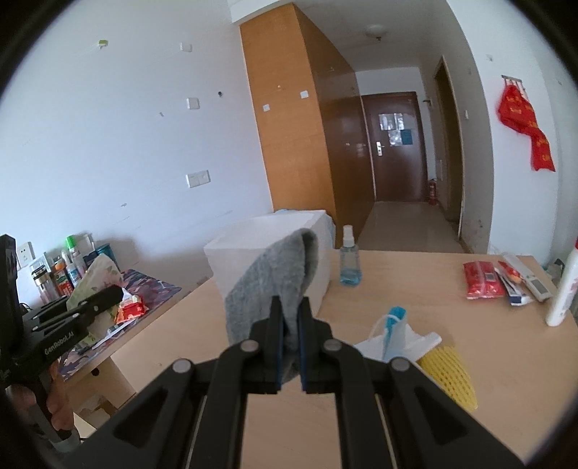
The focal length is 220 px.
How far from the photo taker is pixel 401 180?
346.2 cm

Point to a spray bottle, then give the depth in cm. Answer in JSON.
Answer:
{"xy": [349, 261], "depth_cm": 43.8}

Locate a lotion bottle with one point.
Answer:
(563,288)

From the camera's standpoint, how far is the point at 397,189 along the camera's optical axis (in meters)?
3.569

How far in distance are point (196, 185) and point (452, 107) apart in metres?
2.875

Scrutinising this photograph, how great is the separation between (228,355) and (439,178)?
383.4 centimetres

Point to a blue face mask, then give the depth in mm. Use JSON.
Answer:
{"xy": [393, 328], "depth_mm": 194}

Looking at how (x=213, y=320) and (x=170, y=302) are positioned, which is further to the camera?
(x=170, y=302)

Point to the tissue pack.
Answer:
[97, 277]

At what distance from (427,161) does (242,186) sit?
327.9 centimetres

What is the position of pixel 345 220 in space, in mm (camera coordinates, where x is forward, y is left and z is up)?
(2027, -529, 238)

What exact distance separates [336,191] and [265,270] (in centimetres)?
174.6

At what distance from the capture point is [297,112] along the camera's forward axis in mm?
1515

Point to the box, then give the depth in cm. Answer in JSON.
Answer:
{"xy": [241, 259], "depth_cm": 33.2}

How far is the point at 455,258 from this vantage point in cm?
44.1

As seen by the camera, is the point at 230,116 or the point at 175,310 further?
the point at 230,116

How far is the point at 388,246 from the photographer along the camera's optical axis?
7.079 ft

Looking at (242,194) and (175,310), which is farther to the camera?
(242,194)

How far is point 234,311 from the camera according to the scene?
126mm

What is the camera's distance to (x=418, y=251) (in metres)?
1.943

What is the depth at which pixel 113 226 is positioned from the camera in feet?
2.667

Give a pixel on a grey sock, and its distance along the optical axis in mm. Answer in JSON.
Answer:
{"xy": [271, 284], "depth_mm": 118}

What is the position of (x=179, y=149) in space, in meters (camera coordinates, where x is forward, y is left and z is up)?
(1.110, 0.655, 0.571)
